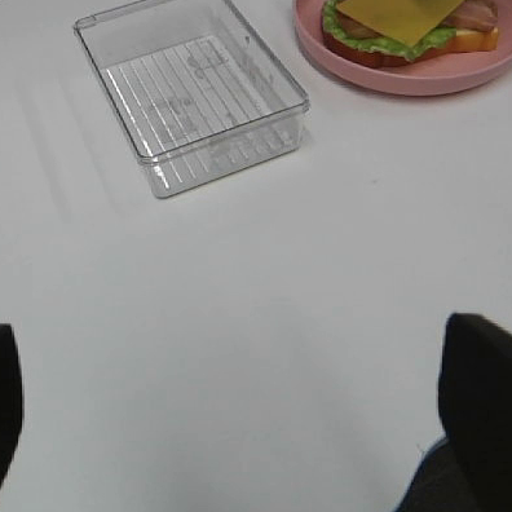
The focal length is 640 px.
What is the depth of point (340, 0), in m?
0.58
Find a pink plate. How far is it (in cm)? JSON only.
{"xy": [457, 71], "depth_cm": 53.9}
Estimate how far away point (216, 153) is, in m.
0.47
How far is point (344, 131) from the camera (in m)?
0.51
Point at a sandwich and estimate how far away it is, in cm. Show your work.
Position in the image: (459, 20)
Edges: (322, 31), (491, 1)
Size in the image = sqrt((491 - 322)**2 + (31 - 1)**2) = 172 px
Real size ~ 15.3 cm
Depth = focal length * real size / size in the image = 640 * 15.3 / 172 = 56.9 cm
